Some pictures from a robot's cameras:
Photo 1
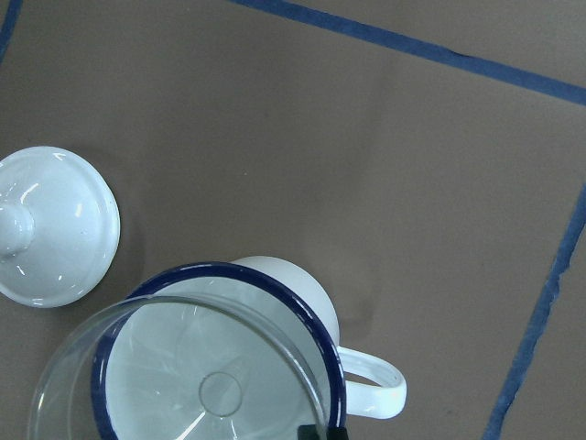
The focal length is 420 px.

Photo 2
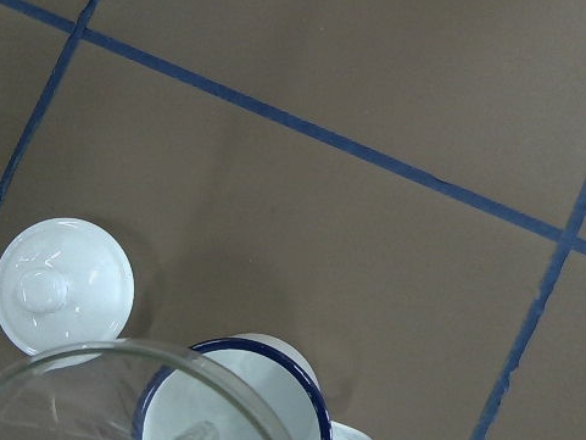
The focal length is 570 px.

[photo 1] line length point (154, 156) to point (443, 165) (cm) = 18.7
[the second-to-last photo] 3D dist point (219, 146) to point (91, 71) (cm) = 10.5
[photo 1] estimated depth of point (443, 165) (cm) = 25.9
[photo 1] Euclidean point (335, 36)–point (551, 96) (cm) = 13.3
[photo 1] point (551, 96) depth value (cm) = 24.9
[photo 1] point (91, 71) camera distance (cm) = 29.1
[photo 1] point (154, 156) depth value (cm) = 28.6
